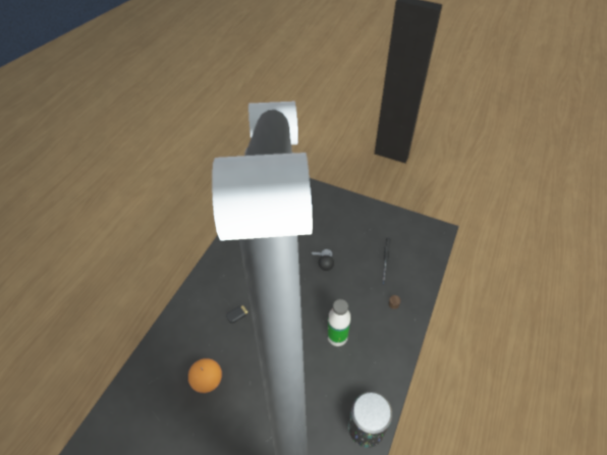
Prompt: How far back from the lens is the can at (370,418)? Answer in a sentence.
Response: I'd say 838 millimeters.

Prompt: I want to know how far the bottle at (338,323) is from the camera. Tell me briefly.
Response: 959 millimeters.

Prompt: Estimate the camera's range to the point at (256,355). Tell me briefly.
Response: Somewhere near 1031 millimeters.

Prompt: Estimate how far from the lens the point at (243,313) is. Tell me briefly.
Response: Roughly 1082 millimeters.

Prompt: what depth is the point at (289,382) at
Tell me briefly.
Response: Estimated at 493 millimeters.

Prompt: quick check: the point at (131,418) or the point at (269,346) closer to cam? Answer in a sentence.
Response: The point at (269,346) is closer to the camera.

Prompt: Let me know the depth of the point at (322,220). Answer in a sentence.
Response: The depth is 1265 millimeters.

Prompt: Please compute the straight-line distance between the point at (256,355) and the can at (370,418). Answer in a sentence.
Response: The distance is about 303 millimeters.

